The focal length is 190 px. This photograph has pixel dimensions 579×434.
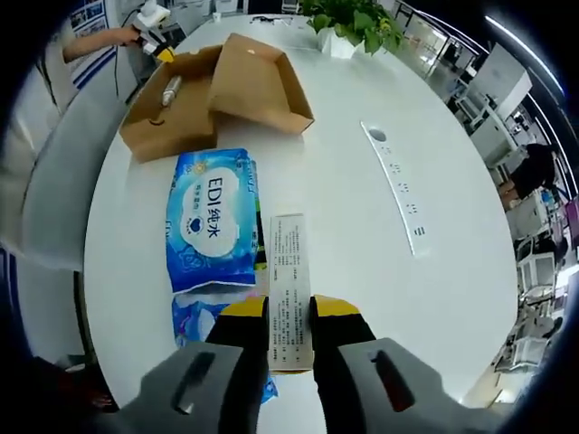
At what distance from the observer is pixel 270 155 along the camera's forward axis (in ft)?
0.945

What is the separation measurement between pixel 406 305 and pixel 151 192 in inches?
16.82

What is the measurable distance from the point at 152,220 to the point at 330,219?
0.259 m

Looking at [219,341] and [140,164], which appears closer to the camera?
[219,341]

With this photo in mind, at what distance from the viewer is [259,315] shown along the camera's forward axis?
0.288ft

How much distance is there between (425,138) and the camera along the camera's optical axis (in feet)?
1.239

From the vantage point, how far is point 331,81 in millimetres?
411

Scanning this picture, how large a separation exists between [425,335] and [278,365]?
0.899ft

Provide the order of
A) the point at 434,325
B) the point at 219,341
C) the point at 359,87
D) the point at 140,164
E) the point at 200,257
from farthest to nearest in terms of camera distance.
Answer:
the point at 359,87 > the point at 140,164 > the point at 434,325 > the point at 200,257 > the point at 219,341

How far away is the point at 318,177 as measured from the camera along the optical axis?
283 millimetres

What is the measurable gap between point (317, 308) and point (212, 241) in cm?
13.9

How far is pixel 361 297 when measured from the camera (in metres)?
0.221

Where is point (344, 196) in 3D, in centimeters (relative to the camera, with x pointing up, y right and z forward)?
(2.5, 8.0, 27.5)

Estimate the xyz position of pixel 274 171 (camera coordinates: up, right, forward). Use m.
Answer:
(0.063, -0.023, 0.278)

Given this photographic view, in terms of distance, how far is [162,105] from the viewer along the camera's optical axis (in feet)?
1.001

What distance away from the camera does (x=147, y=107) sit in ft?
0.816

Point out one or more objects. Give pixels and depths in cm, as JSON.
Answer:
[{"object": "open shoe box", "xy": [204, 95], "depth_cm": 33.6}, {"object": "blue wet-wipe pack", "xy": [210, 221], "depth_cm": 19.8}, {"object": "table", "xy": [362, 235], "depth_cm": 25.5}]

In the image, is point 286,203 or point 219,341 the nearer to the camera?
point 219,341
